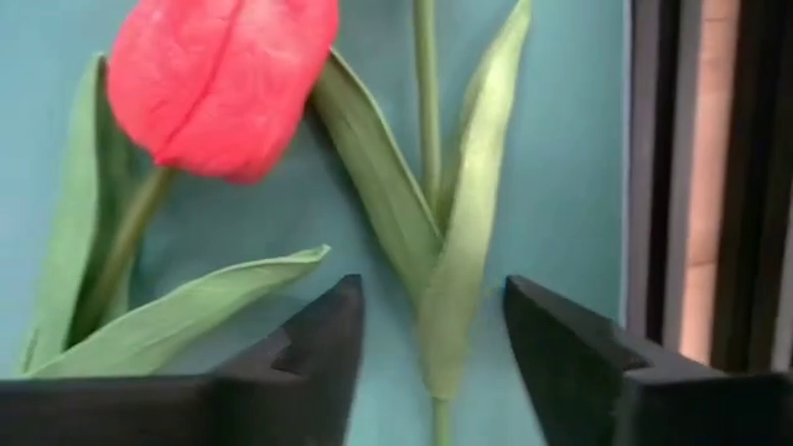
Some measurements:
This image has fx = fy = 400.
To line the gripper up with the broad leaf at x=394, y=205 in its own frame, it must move 2.5 centimeters up.
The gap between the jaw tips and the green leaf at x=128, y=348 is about 7.4 centimeters.
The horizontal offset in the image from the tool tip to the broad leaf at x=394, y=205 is 1.3 centimeters left.
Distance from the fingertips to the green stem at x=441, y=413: 4.0 centimeters.
